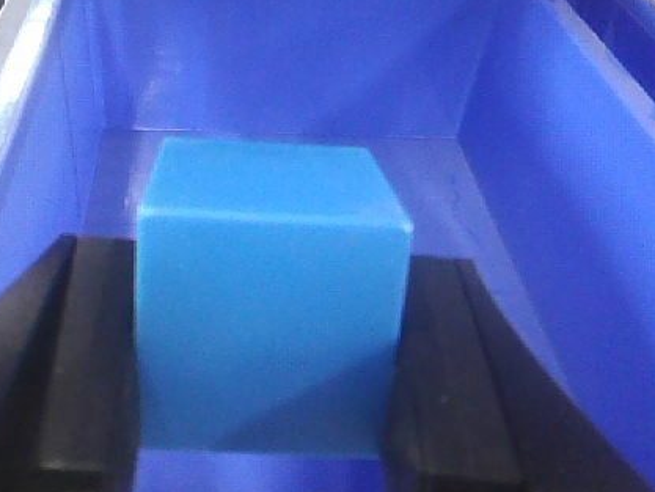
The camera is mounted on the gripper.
Of the two, the big blue bin at (533, 164) and the blue block, the farther is the big blue bin.
The width across the blue block works out to 3.3 cm.
The blue block at (274, 257) lies at a distance from the big blue bin at (533, 164) of about 48.3 cm.
